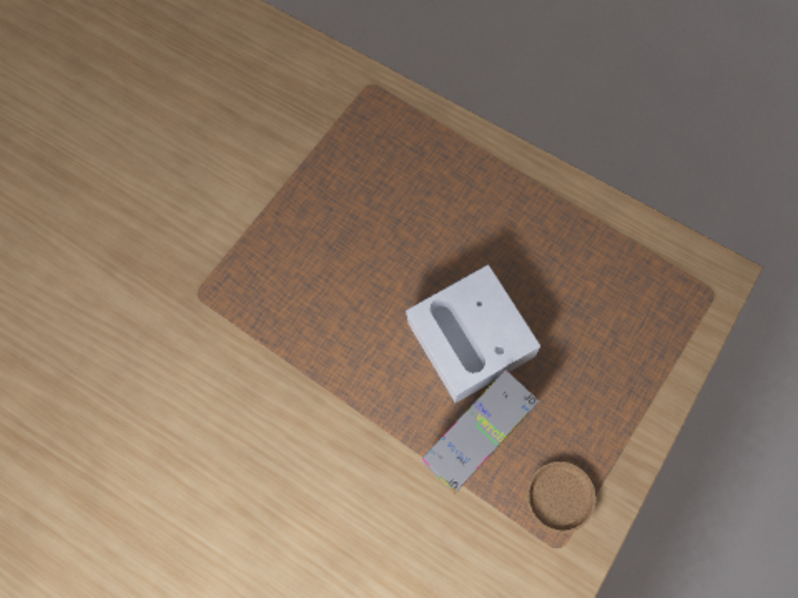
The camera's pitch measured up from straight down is 17°.
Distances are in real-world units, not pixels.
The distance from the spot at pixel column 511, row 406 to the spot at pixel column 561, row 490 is 12 centimetres.
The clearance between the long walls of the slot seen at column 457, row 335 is 3 centimetres.
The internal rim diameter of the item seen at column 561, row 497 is 7 centimetres.
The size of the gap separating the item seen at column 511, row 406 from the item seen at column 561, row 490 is 5 centimetres.
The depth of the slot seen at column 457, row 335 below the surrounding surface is 3 centimetres.
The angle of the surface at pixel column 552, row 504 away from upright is 90°.
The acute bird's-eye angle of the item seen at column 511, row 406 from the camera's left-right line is 45°.
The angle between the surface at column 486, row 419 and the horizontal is 0°.
